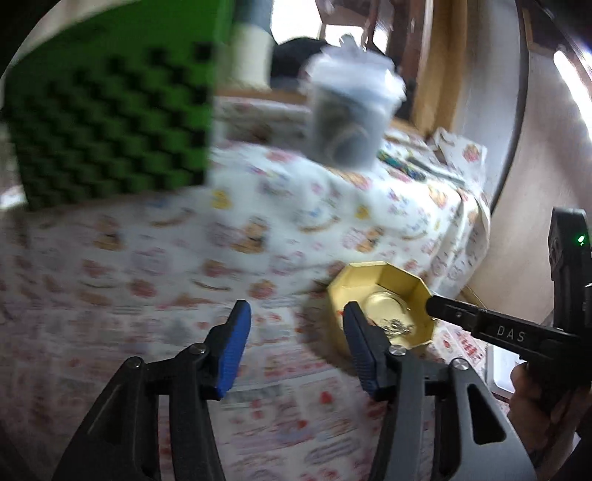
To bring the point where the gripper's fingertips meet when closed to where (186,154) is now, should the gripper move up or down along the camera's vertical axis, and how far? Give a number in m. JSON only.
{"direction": "up", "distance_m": 0.091}

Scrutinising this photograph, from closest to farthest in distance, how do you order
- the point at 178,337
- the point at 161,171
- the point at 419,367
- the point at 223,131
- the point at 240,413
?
the point at 419,367, the point at 161,171, the point at 240,413, the point at 178,337, the point at 223,131

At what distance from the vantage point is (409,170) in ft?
0.79

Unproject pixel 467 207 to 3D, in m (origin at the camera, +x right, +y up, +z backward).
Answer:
(0.249, 0.058, -0.253)

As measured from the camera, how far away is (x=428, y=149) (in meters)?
0.33

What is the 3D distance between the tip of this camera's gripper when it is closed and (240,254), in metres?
0.09

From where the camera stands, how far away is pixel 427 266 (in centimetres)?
32.2

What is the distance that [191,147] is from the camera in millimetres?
116

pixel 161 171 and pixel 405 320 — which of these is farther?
pixel 405 320

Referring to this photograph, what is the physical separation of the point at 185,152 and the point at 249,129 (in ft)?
0.47

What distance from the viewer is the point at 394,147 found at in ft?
0.98

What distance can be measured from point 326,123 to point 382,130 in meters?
0.06

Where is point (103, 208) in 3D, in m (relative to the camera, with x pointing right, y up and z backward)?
(-0.154, 0.031, -0.133)

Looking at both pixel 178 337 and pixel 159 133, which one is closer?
pixel 159 133

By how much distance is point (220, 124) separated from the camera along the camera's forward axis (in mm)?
223

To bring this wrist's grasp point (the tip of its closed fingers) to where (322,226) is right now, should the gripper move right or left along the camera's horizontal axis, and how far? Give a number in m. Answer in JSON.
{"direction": "right", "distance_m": 0.026}

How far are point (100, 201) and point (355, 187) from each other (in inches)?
8.59

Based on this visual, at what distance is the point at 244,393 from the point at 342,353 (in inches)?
3.99

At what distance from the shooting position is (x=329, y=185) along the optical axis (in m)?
0.19

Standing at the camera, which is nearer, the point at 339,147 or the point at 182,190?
the point at 182,190

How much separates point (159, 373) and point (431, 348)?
26.8 cm

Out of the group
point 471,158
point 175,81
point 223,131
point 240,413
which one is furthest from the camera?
point 471,158

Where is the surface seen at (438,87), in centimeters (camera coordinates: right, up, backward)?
(27.9, 31.0, -29.1)

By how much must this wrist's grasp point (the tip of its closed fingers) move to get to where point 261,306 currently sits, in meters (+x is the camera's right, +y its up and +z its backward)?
(-0.036, -0.030, -0.108)

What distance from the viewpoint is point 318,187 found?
18.6 centimetres

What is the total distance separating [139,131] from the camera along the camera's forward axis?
0.10 metres

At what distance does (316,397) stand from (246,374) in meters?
0.07
